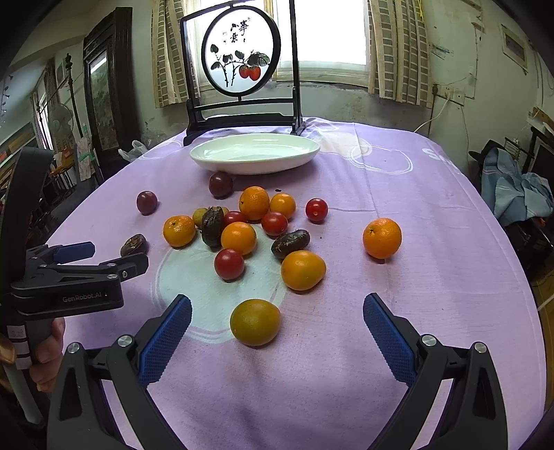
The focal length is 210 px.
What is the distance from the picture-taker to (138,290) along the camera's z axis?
0.663ft

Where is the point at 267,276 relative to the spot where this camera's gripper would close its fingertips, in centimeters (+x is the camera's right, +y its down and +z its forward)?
(-1.1, 0.5, 8.6)

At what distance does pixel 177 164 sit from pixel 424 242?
51.6cm

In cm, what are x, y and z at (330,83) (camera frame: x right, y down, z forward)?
(27.7, -80.7, 89.8)

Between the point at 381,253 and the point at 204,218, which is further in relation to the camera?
the point at 204,218

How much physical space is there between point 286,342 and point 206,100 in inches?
55.87

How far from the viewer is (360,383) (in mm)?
125

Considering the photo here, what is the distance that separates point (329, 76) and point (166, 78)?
903 mm

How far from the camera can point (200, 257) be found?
0.780ft

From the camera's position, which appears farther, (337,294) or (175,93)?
(175,93)

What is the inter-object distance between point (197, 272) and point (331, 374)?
0.167 metres

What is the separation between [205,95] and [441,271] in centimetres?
144.3

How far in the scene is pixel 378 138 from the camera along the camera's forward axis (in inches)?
19.19

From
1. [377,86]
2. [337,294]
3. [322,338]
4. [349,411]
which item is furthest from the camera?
[377,86]

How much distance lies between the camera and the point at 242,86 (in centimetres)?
49.1

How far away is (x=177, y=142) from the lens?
59.1 centimetres

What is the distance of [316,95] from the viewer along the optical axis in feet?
3.164

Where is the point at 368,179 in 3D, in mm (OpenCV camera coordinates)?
(159, -99, 344)

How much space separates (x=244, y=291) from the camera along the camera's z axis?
0.660 ft

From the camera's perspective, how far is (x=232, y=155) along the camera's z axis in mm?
443

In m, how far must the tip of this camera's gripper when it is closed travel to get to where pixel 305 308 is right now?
0.066

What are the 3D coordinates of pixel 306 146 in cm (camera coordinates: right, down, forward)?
(6.1, -18.9, 42.3)

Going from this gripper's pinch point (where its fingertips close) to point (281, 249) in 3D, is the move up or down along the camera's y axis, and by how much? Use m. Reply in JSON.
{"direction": "up", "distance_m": 0.023}

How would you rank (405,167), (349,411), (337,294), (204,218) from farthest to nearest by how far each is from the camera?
1. (405,167)
2. (204,218)
3. (337,294)
4. (349,411)

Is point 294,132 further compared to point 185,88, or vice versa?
point 185,88

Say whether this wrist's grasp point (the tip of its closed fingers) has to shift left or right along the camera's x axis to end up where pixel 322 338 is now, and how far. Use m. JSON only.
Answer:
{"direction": "right", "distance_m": 0.036}

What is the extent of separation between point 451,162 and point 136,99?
196.4 cm
